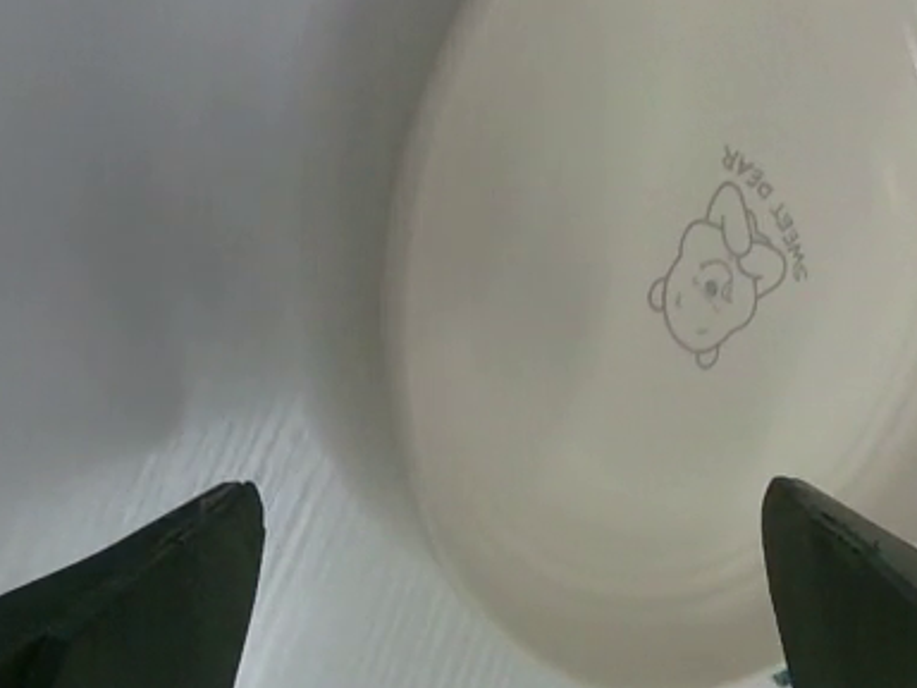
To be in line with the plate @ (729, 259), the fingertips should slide five centimetres right.
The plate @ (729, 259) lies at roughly twenty-two centimetres from the camera.
